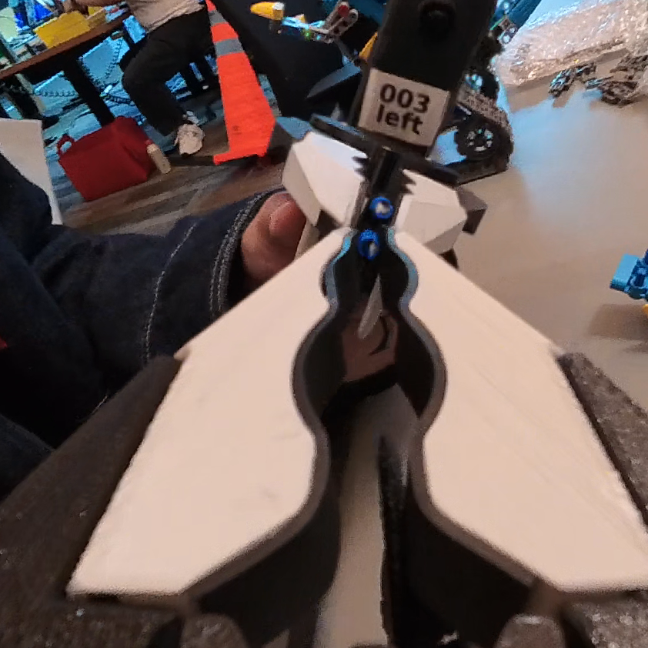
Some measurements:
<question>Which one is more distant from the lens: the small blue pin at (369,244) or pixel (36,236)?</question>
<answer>pixel (36,236)</answer>
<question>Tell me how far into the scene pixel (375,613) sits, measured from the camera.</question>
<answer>about 9.8 inches</answer>
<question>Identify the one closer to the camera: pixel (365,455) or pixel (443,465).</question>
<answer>pixel (443,465)</answer>
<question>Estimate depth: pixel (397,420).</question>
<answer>about 12.6 inches</answer>
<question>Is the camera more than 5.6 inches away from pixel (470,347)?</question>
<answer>no</answer>
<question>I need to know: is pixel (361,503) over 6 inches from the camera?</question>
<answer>yes</answer>
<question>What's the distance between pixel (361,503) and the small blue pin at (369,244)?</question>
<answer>about 7.3 inches</answer>
